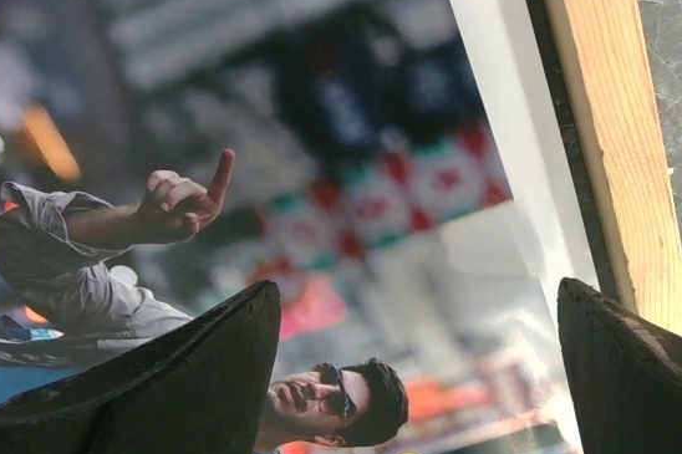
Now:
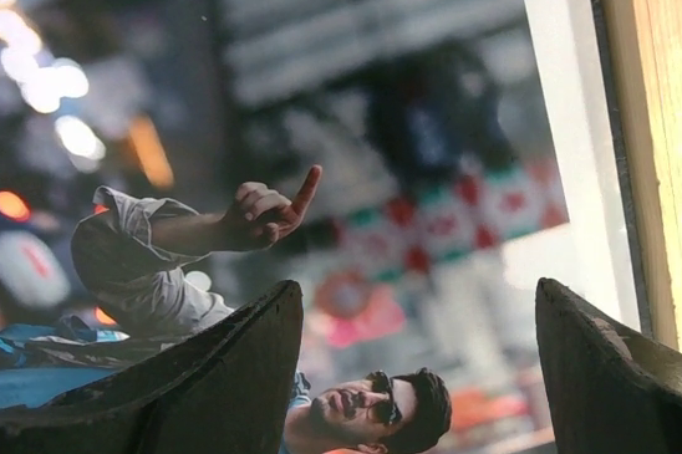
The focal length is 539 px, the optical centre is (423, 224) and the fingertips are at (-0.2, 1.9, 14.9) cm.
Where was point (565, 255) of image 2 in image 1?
[513, 234]
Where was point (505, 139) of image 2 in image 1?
[431, 111]
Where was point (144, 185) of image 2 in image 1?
[51, 179]
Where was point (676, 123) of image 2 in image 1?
[619, 83]
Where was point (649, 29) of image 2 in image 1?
out of view
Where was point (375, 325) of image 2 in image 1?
[314, 315]
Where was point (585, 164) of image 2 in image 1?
[524, 136]
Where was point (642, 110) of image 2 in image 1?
[578, 70]
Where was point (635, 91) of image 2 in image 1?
[569, 49]
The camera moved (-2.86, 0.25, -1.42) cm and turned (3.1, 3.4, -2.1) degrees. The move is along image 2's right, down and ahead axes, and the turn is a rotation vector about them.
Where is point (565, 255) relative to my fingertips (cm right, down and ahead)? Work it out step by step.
Same point in image 1: (513, 234)
Lens distortion: small
Corrected for the turn = (513, 234) rotated by (-3.1, -3.4, 2.1) degrees = (480, 266)
Disparity in x = 480 - 565 = -85 px
Pixels from centre = 480 - 423 = 57 px
Depth = (focal length * move right - pixels from centre * move ahead) / disparity = (539 * (-2.86) - 57 * (-1.42)) / (-85) = (-1541.54 - (-80.94)) / (-85) = -1460.6 / (-85) = 17.2 cm
Right of the camera = (x - centre x) * depth / focal length = (565 - 423) * 17.2 / 539 = 4.5 cm
Down from the camera = (y - centre y) * depth / focal length = (255 - 224) * 17.2 / 539 = 1.0 cm
From the fingertips = (right, down, depth) - fingertips = (4.5, 1.0, 17.2) - (-0.2, 1.9, 14.9) = (4.7, -0.9, 2.3) cm
Between the fingers? no
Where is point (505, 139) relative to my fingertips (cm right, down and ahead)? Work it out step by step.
Same point in image 1: (431, 111)
Lens distortion: small
Corrected for the turn = (431, 111) rotated by (-3.1, -3.4, 2.1) degrees = (403, 141)
Disparity in x = 403 - 505 = -102 px
Pixels from centre = 403 - 423 = -20 px
Depth = (focal length * move right - pixels from centre * move ahead) / disparity = (539 * (-2.86) - (-20) * (-1.42)) / (-102) = (-1541.54 - 28.4) / (-102) = -1569.94 / (-102) = 15.4 cm
Right of the camera = (x - centre x) * depth / focal length = (505 - 423) * 15.4 / 539 = 2.3 cm
Down from the camera = (y - centre y) * depth / focal length = (139 - 224) * 15.4 / 539 = -2.4 cm
From the fingertips = (right, down, depth) - fingertips = (2.3, -2.4, 15.4) - (-0.2, 1.9, 14.9) = (2.5, -4.3, 0.5) cm
Between the fingers? no
